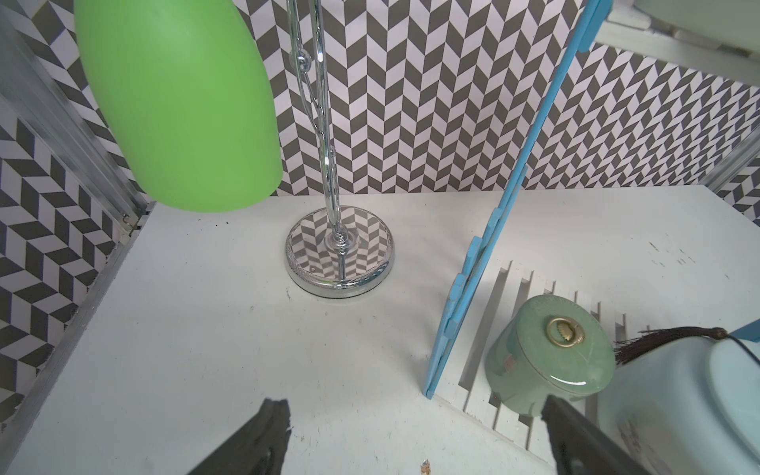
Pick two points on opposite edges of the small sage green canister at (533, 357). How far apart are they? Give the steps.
True size ≈ 11.6 cm
Endpoints: (487, 378), (601, 328)
Size in pixels = √((601 − 487)² + (378 − 328)²) = 124 px
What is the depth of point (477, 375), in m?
0.296
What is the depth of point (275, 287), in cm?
33.2
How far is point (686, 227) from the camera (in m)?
0.521
